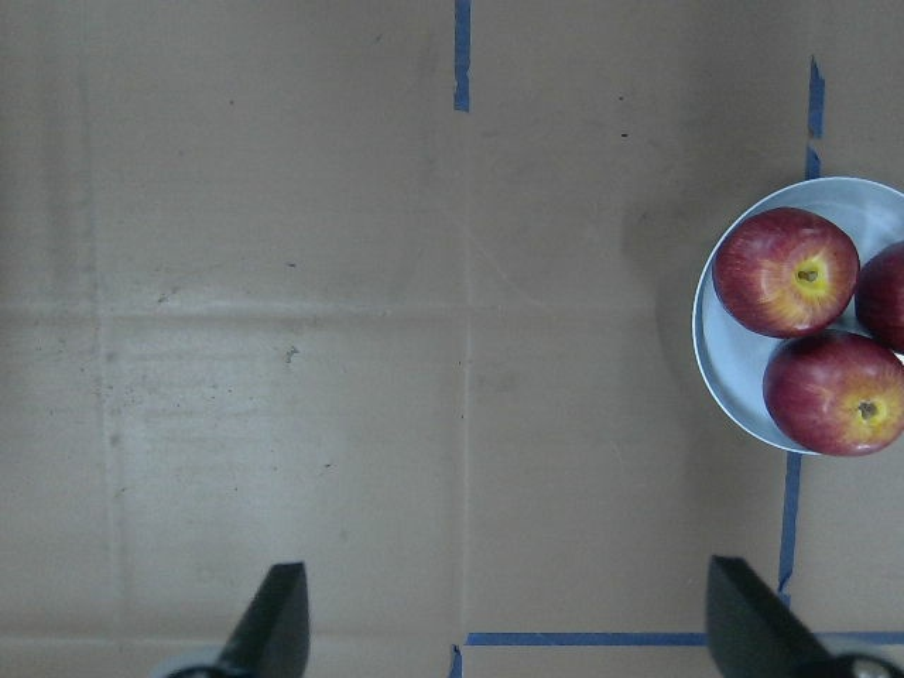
Prompt: If you cut the photo in half but wanted to keep the apple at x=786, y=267, which half would you throw away, left or right?
Response: left

Prompt: Suppose a camera move to centre the apple is too small. Which side of centre will the apple still be on, right or left?
Response: right

